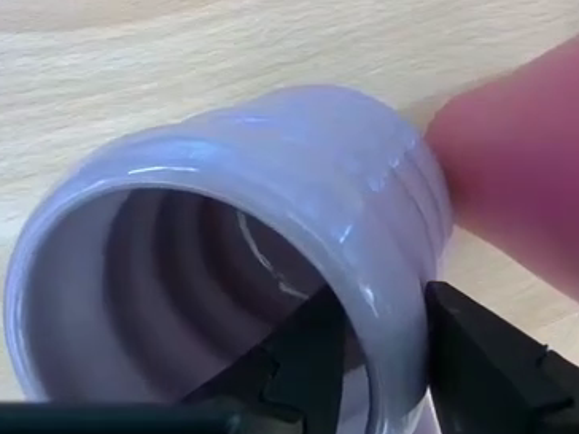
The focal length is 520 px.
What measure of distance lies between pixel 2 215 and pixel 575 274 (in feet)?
0.60

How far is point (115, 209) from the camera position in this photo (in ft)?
0.38

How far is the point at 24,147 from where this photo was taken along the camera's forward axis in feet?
0.61

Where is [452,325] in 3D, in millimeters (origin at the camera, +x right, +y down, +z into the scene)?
(27, 18, 82)

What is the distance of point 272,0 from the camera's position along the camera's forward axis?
185 millimetres

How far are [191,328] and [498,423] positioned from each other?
0.302 ft

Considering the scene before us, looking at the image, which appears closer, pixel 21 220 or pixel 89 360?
pixel 89 360

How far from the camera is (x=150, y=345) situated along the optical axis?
0.13 m

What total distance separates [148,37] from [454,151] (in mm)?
113

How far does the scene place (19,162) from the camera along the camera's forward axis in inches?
7.38

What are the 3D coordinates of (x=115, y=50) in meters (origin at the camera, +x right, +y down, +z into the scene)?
(-0.060, -0.058, 0.185)

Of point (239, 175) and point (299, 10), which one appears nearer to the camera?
point (239, 175)

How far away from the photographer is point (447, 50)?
190 millimetres

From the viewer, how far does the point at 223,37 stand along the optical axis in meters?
0.19

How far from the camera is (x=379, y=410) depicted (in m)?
0.09

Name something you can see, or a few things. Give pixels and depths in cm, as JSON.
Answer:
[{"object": "ribbed lilac ceramic mug", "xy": [223, 282], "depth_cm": 15.2}]

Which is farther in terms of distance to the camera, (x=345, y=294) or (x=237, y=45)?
(x=237, y=45)

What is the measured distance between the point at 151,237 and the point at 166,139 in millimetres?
49
